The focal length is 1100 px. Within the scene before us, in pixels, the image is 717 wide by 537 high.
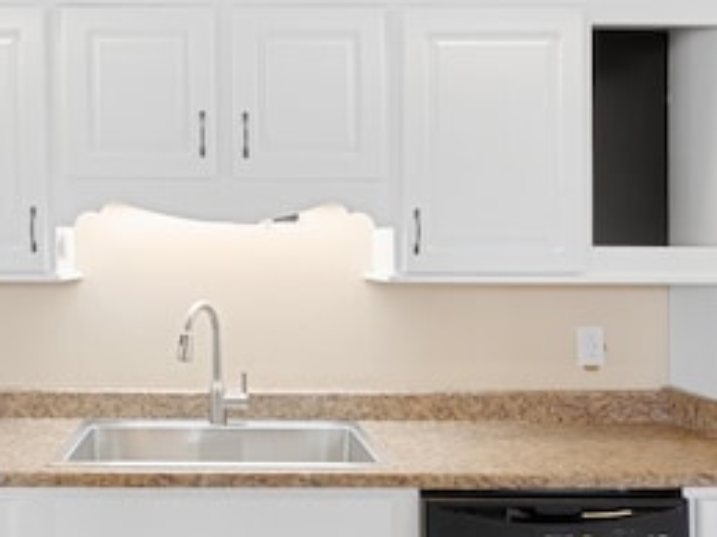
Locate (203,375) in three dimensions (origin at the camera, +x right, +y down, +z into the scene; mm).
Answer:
(-465, 318, 3259)

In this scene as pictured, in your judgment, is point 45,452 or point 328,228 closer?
point 45,452

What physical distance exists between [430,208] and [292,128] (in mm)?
421

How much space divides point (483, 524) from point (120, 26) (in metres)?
1.53

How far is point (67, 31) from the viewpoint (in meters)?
2.80

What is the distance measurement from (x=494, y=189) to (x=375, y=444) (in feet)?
2.43

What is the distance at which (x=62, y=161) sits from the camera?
2.81 meters

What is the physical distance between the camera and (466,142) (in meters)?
2.94

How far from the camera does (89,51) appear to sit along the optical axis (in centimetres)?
281

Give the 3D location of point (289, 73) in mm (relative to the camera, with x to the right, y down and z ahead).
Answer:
(-185, -512, 2881)

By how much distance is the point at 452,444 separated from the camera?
2.93m

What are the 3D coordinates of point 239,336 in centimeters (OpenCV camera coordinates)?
(-36, 20, 327)

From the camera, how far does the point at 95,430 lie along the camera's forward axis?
308 centimetres

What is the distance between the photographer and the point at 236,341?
10.7 ft

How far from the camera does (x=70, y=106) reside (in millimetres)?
2808

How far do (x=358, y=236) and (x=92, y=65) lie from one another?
956mm

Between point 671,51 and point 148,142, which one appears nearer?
point 148,142

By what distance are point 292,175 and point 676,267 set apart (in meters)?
1.04

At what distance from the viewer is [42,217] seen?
9.21 ft

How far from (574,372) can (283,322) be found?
0.88 meters

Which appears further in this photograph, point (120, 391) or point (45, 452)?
point (120, 391)
